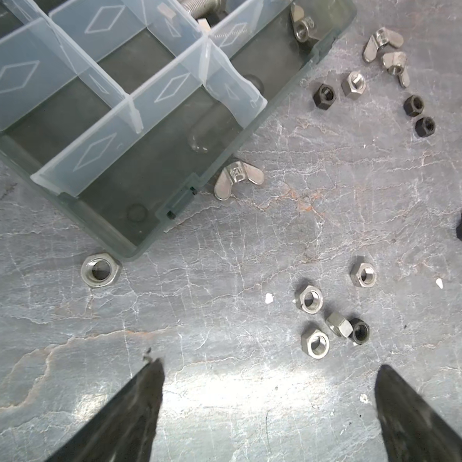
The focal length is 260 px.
- Find the depth of the silver nut at (315, 340). Tell me briefly.
- About 25.5 centimeters.
- Find the depth of the large nut at (310, 294). Tell me briefly.
- About 25.8 centimeters.
- Find the depth of the black nut at (323, 97). Tell me briefly.
- About 28.3 centimeters.
- Sideways adjustment for the large nut at (310, 294)? Tell me briefly.
- That's 4.4 centimeters to the right.
